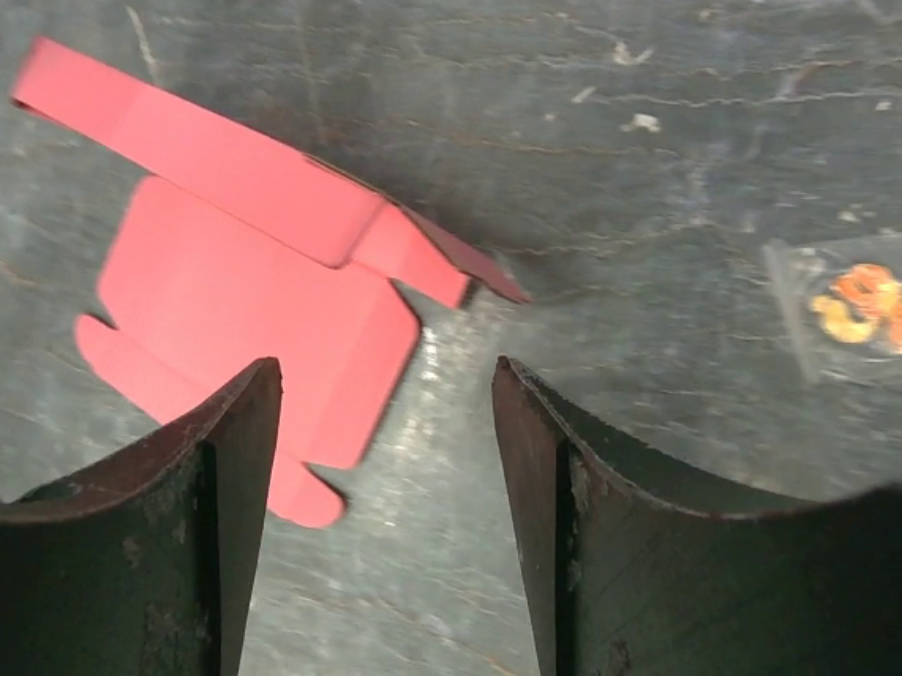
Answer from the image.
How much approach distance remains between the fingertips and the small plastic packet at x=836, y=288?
3.0 cm

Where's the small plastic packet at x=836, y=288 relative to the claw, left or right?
Right

